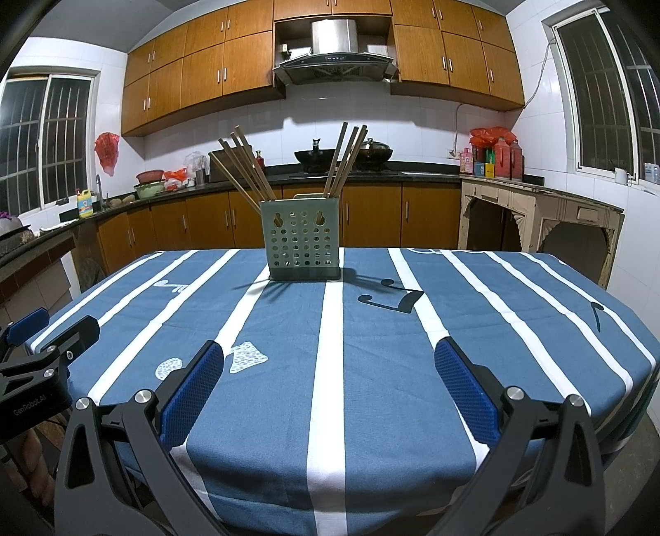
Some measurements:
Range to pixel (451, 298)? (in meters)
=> 0.37
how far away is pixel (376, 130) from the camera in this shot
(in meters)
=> 1.86
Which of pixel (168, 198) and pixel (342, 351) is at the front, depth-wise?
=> pixel (342, 351)
